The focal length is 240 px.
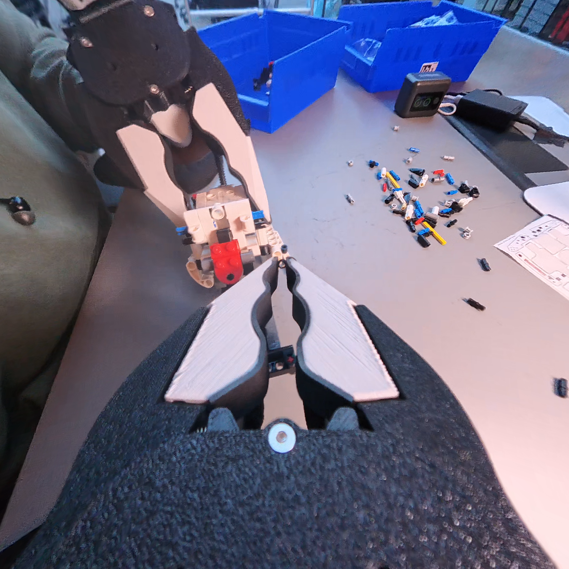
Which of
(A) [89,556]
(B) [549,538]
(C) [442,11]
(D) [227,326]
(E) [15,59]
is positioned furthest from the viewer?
(C) [442,11]

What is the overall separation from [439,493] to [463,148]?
54.3 cm

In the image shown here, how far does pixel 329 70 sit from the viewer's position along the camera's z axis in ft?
1.611

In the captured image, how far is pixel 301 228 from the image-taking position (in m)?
0.308

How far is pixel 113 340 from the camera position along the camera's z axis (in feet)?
0.740

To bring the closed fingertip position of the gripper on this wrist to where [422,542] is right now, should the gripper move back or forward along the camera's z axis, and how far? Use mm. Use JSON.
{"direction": "back", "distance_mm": 114}

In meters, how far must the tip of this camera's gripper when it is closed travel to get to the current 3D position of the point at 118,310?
0.195

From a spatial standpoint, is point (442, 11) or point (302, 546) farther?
point (442, 11)

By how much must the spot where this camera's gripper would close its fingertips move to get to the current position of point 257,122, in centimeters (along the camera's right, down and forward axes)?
(-4.9, -27.6, 27.5)

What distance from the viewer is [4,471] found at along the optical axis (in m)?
0.172

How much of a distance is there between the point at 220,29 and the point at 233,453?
68.5 centimetres

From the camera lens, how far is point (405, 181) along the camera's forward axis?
0.364 metres

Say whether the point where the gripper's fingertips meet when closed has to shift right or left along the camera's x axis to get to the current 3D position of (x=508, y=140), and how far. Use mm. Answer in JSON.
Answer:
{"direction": "right", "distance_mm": 403}

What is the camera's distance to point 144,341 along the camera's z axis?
22.5cm

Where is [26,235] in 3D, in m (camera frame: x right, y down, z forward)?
(-0.215, -0.041, 0.199)

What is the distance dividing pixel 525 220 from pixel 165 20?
0.438 metres

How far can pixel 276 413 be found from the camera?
0.632ft

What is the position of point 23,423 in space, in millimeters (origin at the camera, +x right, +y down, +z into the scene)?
(-206, 110, 188)

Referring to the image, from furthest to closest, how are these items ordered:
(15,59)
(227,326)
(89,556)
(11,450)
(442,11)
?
(442,11), (15,59), (11,450), (227,326), (89,556)

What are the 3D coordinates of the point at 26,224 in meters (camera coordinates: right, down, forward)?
(-0.216, -0.051, 0.200)

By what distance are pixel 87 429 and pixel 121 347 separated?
6.5 cm

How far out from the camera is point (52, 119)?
282 mm

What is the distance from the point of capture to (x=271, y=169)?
0.378 metres

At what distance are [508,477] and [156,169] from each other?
33.4cm

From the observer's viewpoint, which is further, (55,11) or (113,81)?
(55,11)

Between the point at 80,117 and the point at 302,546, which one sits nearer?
the point at 302,546

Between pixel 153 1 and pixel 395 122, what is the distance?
1.491 ft
